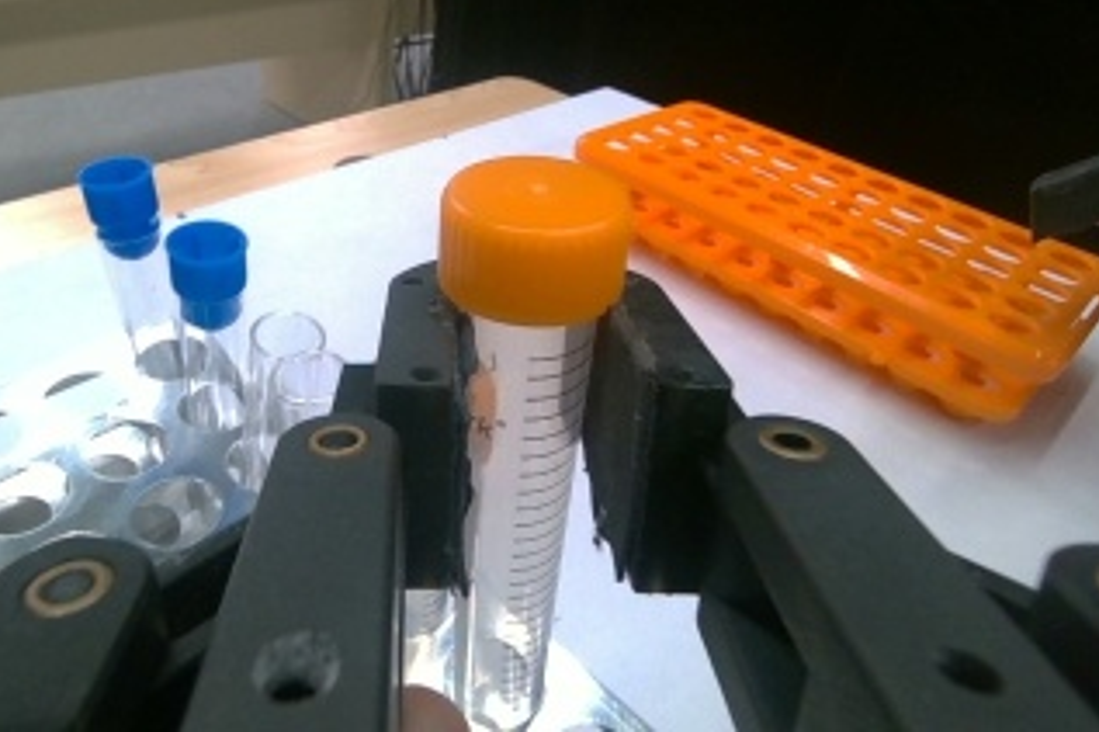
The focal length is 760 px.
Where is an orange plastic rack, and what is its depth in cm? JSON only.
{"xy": [906, 275], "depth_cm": 33.1}
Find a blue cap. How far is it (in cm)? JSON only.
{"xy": [202, 244], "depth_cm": 15.3}
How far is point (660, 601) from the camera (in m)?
0.238
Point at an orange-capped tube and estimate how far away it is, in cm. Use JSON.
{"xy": [535, 209], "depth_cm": 9.2}
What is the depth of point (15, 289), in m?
0.337
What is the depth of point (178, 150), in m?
1.933
